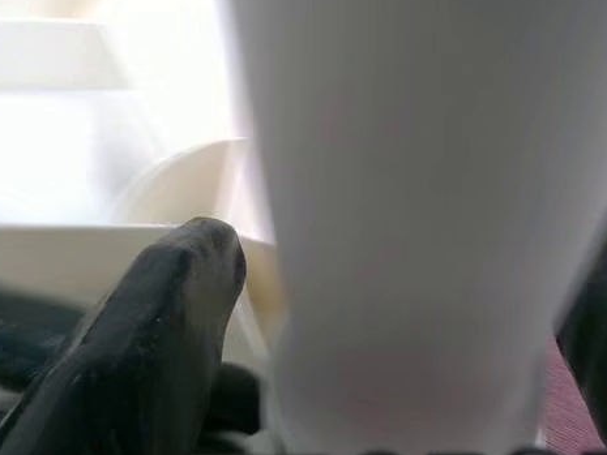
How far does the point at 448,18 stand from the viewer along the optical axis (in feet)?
0.236

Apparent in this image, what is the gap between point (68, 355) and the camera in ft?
0.207

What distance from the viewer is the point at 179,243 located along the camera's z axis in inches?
3.34

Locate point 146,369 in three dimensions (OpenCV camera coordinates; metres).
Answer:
(-0.018, 0.016, 0.064)

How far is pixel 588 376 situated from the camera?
0.077 metres

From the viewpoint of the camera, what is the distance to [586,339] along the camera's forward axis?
0.074 metres

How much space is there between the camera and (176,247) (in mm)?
82

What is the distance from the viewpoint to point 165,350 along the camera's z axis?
67mm

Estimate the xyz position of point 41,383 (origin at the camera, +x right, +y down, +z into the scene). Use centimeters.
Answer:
(-2.9, 1.7, 6.2)

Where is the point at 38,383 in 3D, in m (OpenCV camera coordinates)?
(-0.029, 0.017, 0.062)

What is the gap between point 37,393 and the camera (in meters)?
0.061

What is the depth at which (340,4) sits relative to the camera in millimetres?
77
